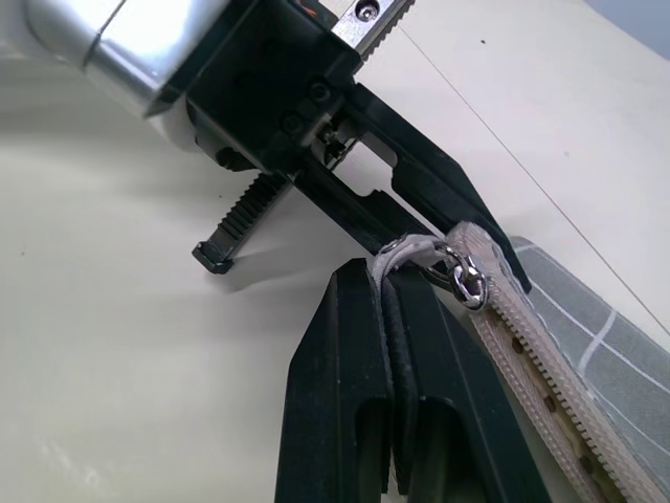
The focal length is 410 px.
<question>How far from the spot at pixel (x=372, y=321) is the spot at pixel (x=262, y=300)?
[A] 87 mm
[B] 43 mm</question>
<answer>A</answer>
<question>How far from the spot at pixel (x=207, y=419) is the spot at pixel (x=492, y=241)?
[A] 154 mm
[B] 94 mm</question>
<answer>B</answer>
<question>How far from the spot at pixel (x=421, y=141) is the spot at pixel (x=334, y=152)?
[A] 34 mm
[B] 7 mm
[C] 20 mm
[D] 12 mm</question>
<answer>A</answer>
